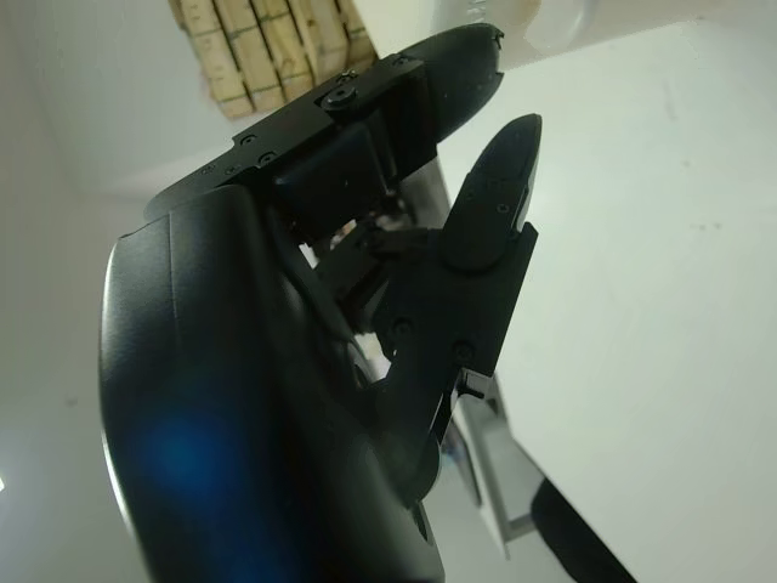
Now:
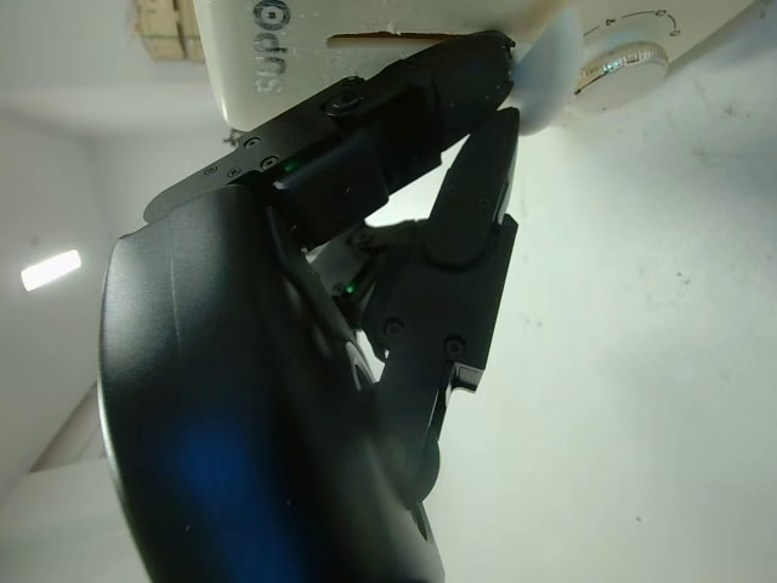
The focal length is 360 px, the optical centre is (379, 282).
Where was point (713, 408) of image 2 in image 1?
out of view
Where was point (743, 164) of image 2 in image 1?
out of view
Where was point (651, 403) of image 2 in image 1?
out of view
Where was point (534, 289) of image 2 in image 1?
[718, 154]
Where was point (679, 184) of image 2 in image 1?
out of view
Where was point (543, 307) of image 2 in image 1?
[731, 170]
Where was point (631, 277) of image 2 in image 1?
out of view
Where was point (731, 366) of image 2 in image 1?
out of view
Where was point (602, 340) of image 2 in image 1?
out of view
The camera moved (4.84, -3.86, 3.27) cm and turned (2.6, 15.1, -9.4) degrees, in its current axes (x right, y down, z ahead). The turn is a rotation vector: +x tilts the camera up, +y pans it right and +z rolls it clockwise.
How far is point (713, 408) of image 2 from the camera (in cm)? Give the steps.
Same point in image 1: out of view, so can't triangulate
Depth by eye ~ 13.2 cm
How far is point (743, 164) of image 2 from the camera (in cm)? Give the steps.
Same point in image 1: out of view, so can't triangulate
Depth by eye ~ 10.9 cm
